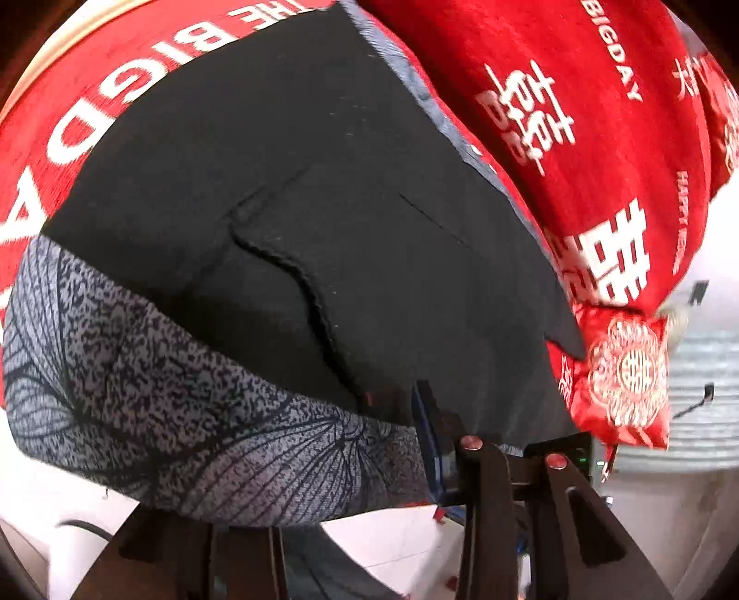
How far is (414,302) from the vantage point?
0.541ft

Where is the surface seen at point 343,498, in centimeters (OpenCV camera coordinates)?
(-1.0, 6.5, 8.6)

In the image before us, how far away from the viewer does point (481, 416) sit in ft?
0.66

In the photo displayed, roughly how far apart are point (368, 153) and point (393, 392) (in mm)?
137

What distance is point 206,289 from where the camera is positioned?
8.7 centimetres

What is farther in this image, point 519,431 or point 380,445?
point 519,431

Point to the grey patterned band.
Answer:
(185, 416)

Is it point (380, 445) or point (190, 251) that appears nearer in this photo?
point (190, 251)

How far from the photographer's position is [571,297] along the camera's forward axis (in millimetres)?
649

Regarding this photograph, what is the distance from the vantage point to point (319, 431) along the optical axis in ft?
0.31

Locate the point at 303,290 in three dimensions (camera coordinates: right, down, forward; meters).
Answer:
(-0.028, -0.010, 0.115)

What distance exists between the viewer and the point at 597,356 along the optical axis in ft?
1.83

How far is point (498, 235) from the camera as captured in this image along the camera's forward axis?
0.864ft

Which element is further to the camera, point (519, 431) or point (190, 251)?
point (519, 431)

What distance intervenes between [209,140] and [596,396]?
0.81 metres

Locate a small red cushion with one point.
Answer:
(624,369)

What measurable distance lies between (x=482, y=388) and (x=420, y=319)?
0.09 m

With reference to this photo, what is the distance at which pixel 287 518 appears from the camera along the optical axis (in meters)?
0.06

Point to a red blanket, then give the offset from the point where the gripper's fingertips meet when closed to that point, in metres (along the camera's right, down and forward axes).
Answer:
(578,116), offset (0.309, -0.333, 0.131)

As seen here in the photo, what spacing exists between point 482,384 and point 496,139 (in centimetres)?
35.6

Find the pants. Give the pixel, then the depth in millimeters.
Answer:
(347, 208), 135 millimeters
